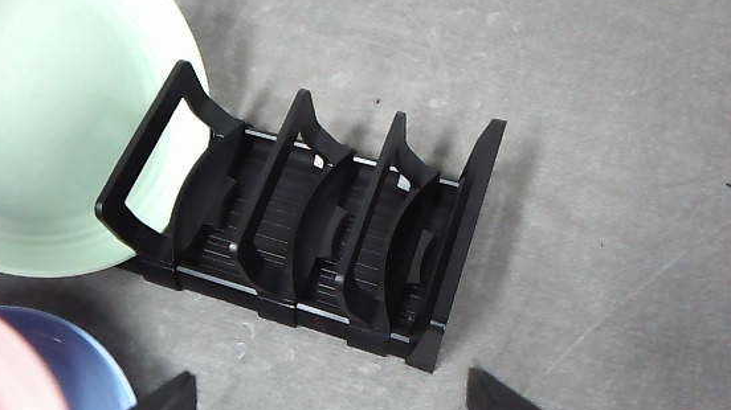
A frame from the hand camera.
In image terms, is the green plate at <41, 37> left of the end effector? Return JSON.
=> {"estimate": true}
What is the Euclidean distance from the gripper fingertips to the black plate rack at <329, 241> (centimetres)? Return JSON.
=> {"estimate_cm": 23.1}
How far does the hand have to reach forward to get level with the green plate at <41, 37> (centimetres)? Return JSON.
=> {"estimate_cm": 25.2}
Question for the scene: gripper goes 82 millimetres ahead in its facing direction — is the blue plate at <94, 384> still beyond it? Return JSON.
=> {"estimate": true}
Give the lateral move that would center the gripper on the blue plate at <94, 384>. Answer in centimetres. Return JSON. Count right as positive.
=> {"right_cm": -13.0}
